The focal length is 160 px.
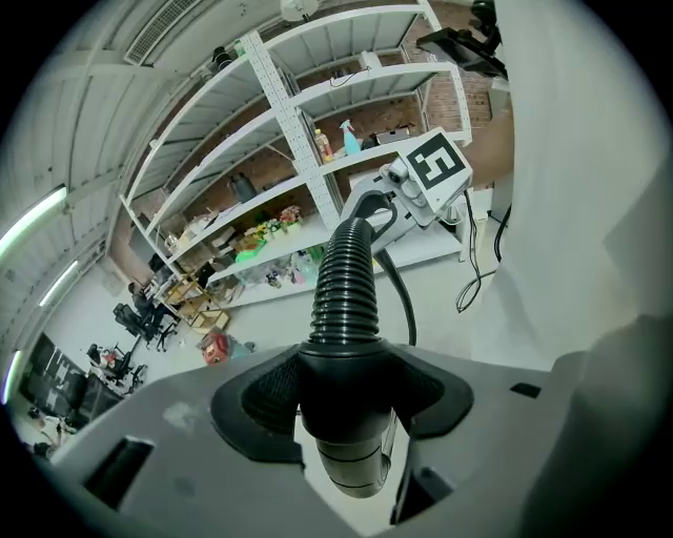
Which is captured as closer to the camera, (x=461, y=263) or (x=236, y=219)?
(x=461, y=263)

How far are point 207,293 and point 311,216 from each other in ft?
4.942

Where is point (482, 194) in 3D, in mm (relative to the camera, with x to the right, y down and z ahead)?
(1165, -604, 999)

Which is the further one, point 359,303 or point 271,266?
point 271,266

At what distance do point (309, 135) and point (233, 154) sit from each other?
757 millimetres

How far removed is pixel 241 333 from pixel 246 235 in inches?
43.33

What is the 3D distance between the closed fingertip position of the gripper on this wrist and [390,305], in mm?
1195

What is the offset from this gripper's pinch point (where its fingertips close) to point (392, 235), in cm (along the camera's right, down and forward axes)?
(6.4, -9.8, 10.7)

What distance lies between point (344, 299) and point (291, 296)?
1.693 meters

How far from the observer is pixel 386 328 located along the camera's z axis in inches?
43.02

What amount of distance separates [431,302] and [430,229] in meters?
0.729

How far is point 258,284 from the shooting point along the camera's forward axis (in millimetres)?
1710

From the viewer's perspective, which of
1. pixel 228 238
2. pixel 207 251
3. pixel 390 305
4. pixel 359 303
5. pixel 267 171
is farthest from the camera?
pixel 207 251

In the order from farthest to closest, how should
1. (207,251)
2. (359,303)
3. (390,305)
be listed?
1. (207,251)
2. (390,305)
3. (359,303)

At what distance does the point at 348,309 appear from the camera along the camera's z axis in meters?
0.099

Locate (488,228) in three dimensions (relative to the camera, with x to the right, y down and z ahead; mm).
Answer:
(1639, -437, 1382)

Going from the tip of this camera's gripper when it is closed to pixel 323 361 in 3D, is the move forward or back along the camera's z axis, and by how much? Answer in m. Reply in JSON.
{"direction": "back", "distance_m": 0.023}

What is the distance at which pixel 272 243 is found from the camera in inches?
54.74

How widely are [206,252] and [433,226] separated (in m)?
2.933

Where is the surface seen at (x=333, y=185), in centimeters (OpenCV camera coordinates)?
(-7.1, -77.3, 140.0)

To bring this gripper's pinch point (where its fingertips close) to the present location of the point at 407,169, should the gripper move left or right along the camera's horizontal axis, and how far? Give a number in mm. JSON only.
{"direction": "right", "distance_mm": 74}

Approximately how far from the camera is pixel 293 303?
5.228 ft

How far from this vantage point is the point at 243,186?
0.982 metres

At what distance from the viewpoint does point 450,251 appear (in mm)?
1167

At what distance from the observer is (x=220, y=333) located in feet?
3.353

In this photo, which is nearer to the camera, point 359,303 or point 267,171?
point 359,303

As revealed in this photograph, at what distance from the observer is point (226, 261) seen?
4.459 feet
